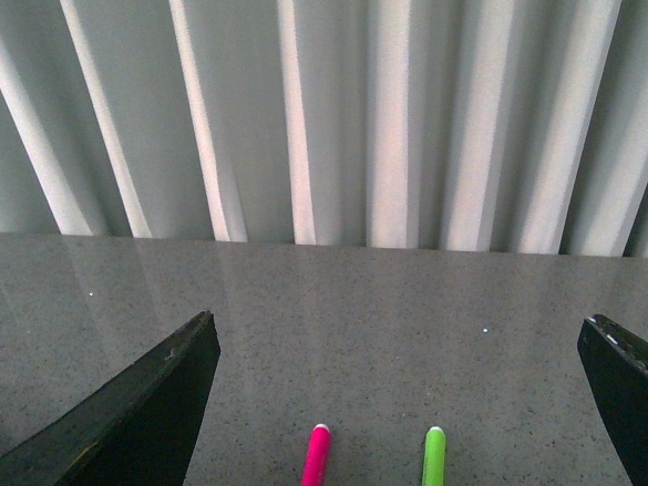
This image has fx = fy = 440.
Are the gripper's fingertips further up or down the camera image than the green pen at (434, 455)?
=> up
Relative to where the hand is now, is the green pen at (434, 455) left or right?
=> right
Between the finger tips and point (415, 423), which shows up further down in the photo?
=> point (415, 423)
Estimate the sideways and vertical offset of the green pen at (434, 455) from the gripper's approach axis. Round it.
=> right 6 centimeters, down 26 centimeters
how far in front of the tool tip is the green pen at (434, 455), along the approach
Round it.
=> ~14 centimeters
